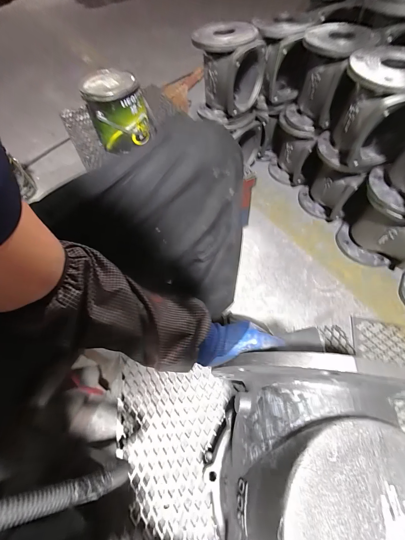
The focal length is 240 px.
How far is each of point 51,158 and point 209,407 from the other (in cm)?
112.1

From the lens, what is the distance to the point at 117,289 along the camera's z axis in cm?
27.2

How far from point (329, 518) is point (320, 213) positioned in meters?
0.757

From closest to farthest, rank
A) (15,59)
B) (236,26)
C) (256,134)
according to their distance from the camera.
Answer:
(236,26) → (256,134) → (15,59)

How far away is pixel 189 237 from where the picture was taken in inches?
12.53

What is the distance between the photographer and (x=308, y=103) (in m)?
0.687

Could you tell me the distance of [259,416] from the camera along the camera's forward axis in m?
0.334

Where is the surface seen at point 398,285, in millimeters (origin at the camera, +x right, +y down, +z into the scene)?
(538, 42, 650)

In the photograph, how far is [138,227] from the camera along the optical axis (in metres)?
0.294

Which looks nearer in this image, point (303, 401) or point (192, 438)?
point (303, 401)

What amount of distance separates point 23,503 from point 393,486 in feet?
1.200

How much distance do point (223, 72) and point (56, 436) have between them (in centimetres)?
98.6

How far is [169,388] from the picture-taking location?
0.557m

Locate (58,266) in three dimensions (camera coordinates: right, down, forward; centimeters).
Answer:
(-13.3, -0.3, 21.9)

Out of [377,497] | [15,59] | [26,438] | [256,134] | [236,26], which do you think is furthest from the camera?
[15,59]

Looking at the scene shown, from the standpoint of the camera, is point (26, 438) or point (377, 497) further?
point (26, 438)

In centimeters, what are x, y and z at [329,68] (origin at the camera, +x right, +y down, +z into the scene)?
(30.6, -48.5, 57.2)

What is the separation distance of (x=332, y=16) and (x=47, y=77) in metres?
1.406

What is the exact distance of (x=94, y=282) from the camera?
0.262 metres

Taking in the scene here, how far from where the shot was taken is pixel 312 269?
2.308ft

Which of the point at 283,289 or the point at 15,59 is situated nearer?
the point at 283,289

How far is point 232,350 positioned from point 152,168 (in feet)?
0.829

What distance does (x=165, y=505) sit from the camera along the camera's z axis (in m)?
0.459
